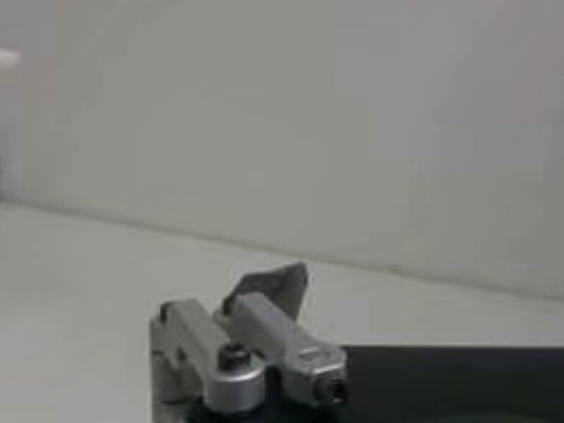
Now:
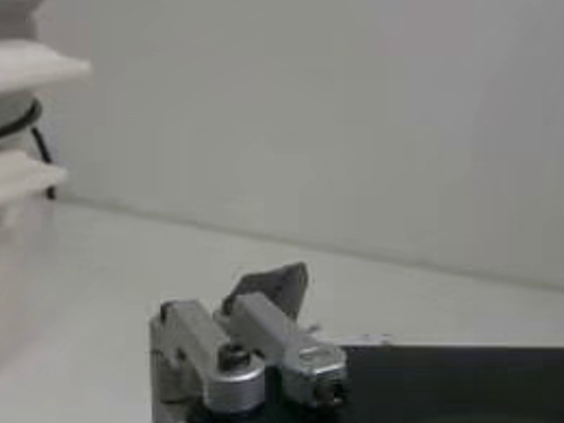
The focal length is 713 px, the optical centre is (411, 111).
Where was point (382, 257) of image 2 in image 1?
[348, 260]
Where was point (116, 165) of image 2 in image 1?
[65, 165]
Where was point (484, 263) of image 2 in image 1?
[455, 267]
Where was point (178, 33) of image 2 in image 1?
[132, 24]
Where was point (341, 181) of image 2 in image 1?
[305, 181]
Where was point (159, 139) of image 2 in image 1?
[111, 137]
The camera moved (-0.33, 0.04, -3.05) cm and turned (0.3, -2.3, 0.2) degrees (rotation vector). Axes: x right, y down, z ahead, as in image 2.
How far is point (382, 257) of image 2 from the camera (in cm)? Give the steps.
Same point in image 1: (348, 260)
Lens distortion: small
Without the rotation = (348, 260) rotated by (-0.3, 2.3, -0.2) degrees = (377, 264)
Shift in y = 264 - 257 = 7 px, too small to triangulate
Estimated depth ≈ 66.6 cm
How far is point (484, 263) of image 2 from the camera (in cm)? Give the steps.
Same point in image 1: (455, 267)
Lens distortion: small
Without the rotation = (455, 267) rotated by (-0.3, 2.3, -0.2) degrees = (484, 271)
Shift in y = 271 - 263 = 8 px, too small to triangulate
Estimated depth ≈ 65.3 cm
